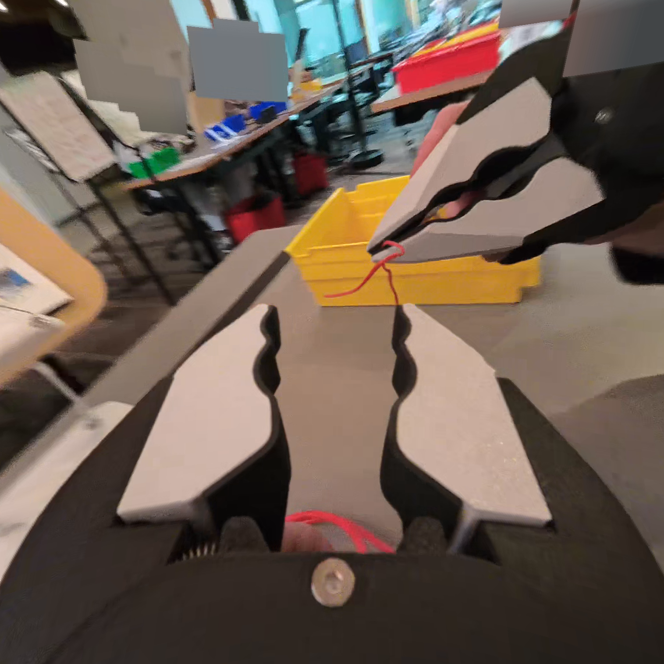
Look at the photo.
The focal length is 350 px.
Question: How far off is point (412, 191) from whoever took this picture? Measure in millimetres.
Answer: about 153 mm

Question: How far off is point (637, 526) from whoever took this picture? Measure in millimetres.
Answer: about 222 mm

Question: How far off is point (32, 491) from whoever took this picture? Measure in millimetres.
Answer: about 402 mm

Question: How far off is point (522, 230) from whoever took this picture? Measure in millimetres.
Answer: about 150 mm

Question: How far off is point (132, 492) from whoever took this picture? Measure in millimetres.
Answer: about 64 mm

